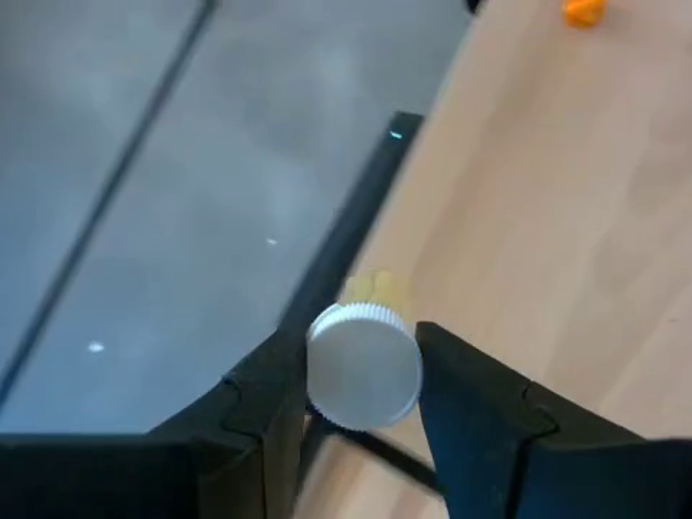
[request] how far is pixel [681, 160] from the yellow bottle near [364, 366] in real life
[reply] 23.8cm
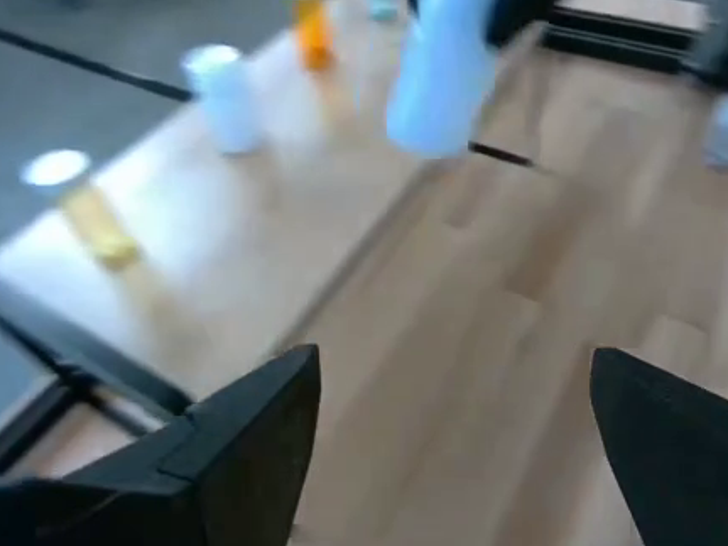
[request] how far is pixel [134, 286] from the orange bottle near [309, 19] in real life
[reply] 23.4cm
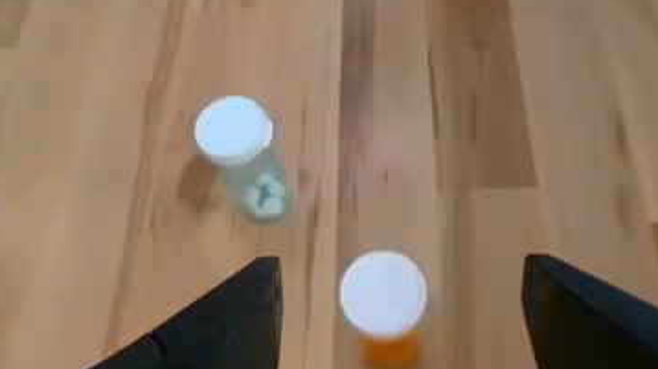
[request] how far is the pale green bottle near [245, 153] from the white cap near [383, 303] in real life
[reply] 7.3cm
